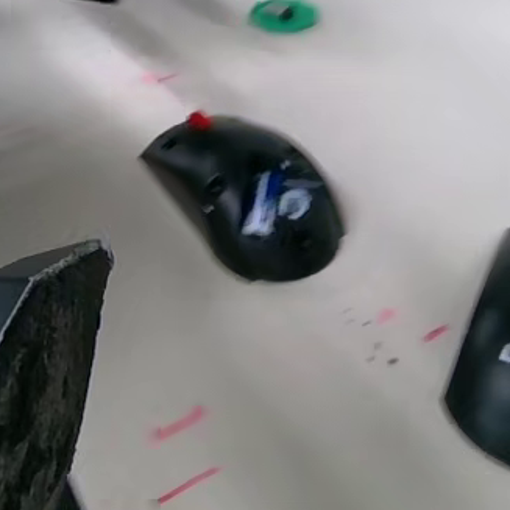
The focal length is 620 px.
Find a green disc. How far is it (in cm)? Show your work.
Pixel: (276, 14)
Edge pixels: (250, 14), (317, 14)
Apparent size = 317 - 250 = 67 px
Actual size ≈ 4.6 cm
Depth = focal length × actual size / apparent size = 620 × 4.6 / 67 = 42.6 cm
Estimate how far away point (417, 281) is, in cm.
24.9
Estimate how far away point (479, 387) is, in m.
0.20
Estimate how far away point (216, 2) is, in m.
0.45
